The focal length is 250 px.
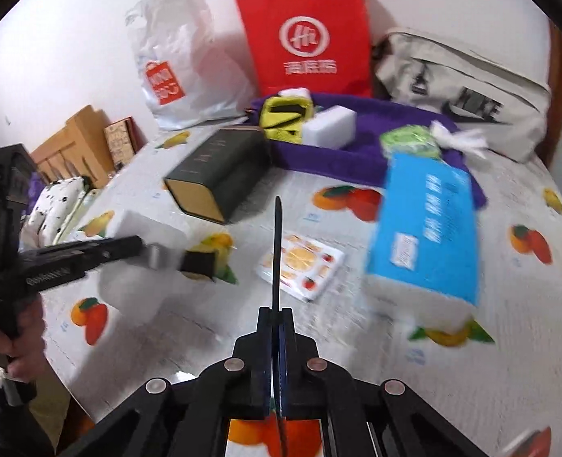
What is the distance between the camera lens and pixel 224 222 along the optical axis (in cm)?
27.7

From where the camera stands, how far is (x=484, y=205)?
0.772 ft

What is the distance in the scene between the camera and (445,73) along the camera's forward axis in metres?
0.29

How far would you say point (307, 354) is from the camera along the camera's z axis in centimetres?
8.4

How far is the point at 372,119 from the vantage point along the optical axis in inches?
15.48

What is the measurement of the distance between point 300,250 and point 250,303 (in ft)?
0.23

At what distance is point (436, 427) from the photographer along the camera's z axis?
0.04 meters

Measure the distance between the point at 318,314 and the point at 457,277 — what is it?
113mm

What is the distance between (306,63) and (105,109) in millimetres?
800

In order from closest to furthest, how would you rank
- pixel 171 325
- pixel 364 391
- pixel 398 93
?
1. pixel 364 391
2. pixel 171 325
3. pixel 398 93

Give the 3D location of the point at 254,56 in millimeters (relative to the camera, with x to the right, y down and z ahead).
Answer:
(-50, -347, 414)

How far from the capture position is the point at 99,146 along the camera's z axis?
751 millimetres

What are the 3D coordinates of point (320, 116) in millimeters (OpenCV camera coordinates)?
(53, -151, 308)

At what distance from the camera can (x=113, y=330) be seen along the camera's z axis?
206mm

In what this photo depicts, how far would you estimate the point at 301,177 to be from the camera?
12.39 inches

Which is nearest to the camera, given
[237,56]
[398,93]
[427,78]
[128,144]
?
[427,78]

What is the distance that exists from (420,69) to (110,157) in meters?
1.05

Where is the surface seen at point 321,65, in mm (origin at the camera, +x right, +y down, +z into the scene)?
(77, -307, 392)

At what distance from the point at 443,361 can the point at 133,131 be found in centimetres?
103.6

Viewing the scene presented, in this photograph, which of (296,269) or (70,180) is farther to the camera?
(70,180)

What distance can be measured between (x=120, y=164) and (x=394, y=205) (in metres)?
0.80

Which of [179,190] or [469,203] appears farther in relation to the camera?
[179,190]

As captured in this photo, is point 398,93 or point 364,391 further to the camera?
point 398,93
